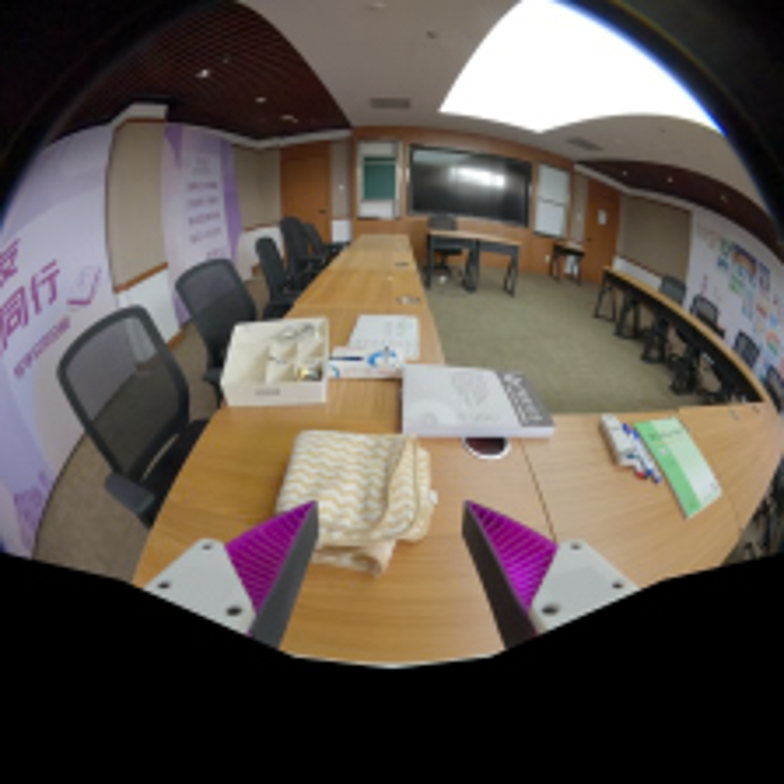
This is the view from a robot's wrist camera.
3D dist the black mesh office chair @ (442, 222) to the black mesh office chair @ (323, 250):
251.4 cm
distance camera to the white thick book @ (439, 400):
56.4 cm
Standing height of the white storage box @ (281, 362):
10.6 cm
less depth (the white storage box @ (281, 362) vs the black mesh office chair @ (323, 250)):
the white storage box
